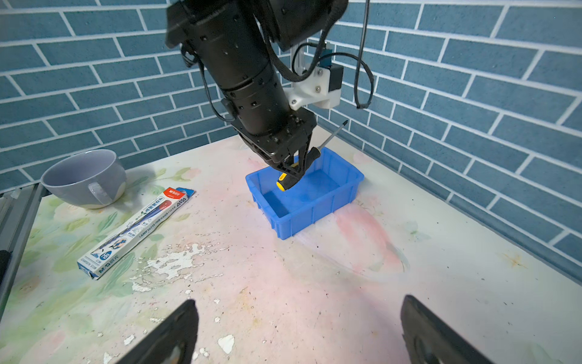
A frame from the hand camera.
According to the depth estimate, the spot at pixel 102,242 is 353 millimeters from the camera.
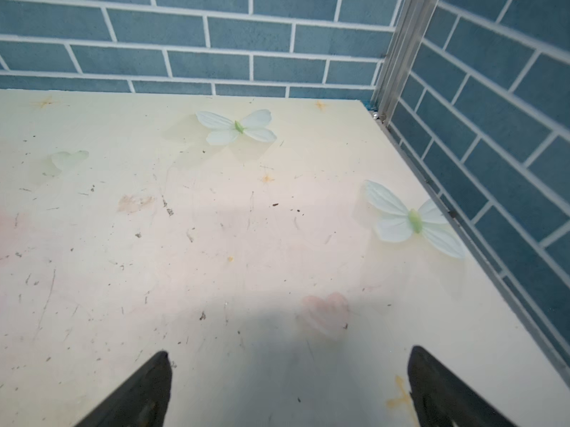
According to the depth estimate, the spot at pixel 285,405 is 139 millimeters from the camera.
